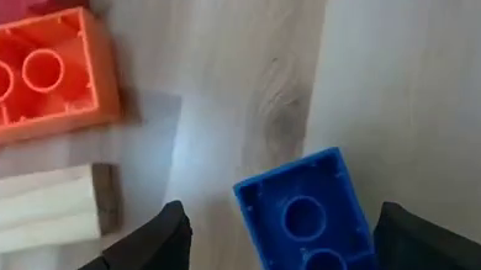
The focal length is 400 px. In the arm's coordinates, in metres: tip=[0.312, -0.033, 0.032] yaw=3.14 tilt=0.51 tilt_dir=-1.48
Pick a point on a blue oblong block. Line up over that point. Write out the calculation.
Blue oblong block: at (321, 263)
Spot straight below the gripper: (280, 225)
Offset right in the picture ≈ 0.011 m
Offset up in the picture ≈ -0.010 m
Picture right, in the arm's axes = (cos(yaw), sin(yaw)) = (cos(3.14), sin(3.14)) = (-1.000, 0.002)
Picture up, in the arm's axes = (-sin(yaw), cos(yaw)) = (-0.002, -1.000)
Move = offset right × picture right + offset up × picture up = 0.011 × (-1.000, 0.002) + (-0.010) × (-0.002, -1.000) = (-0.011, 0.010) m
Goal = tip + move = (0.312, -0.033) + (-0.011, 0.010) = (0.301, -0.023) m
Distance to move = √((-0.011)² + 0.010²) = 0.015 m
Lined up already (within 0.02 m)? 0.015 < 0.02, so yes
